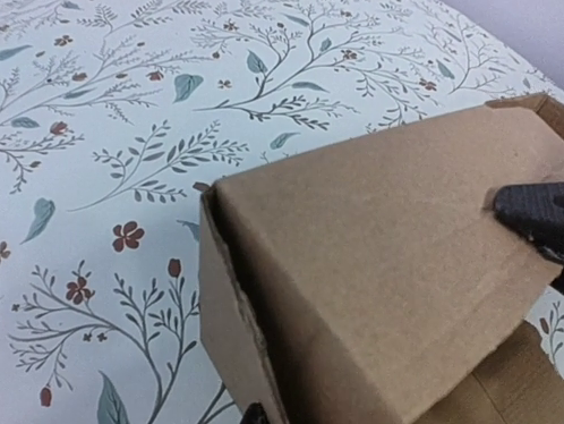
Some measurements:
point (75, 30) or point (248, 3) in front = point (75, 30)
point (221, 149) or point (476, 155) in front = point (476, 155)
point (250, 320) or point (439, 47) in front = point (250, 320)
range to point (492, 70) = 14.9 inches
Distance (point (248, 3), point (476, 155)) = 12.5 inches
